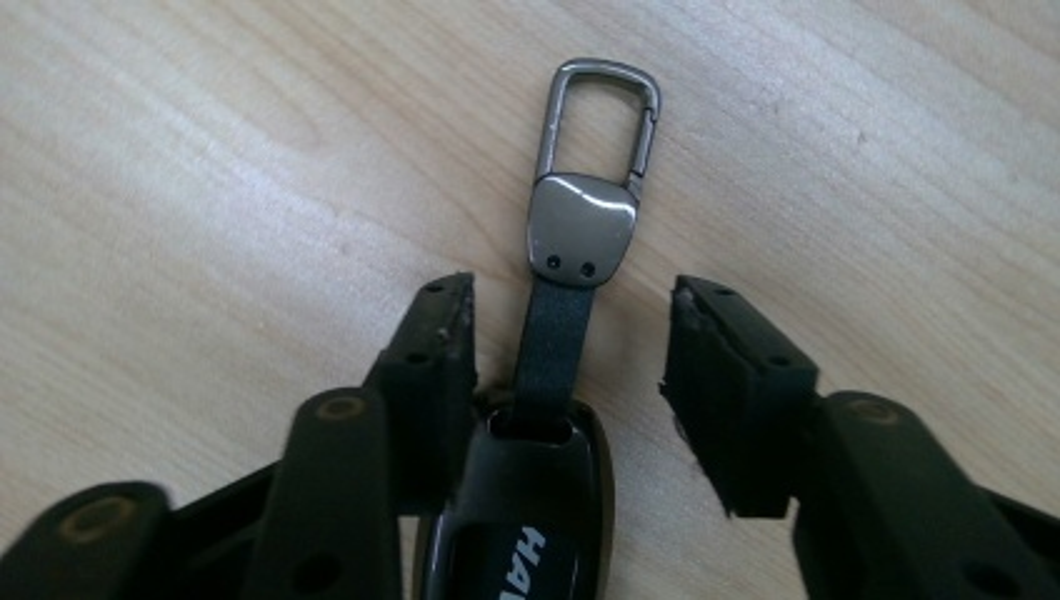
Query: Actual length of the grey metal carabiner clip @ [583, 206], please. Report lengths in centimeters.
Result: 4.3cm.
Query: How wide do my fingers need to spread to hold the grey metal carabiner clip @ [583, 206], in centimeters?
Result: 2.1cm.
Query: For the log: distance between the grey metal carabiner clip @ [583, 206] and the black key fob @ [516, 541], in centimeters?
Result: 6.0cm.
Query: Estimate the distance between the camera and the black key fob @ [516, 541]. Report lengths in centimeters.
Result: 8.8cm.
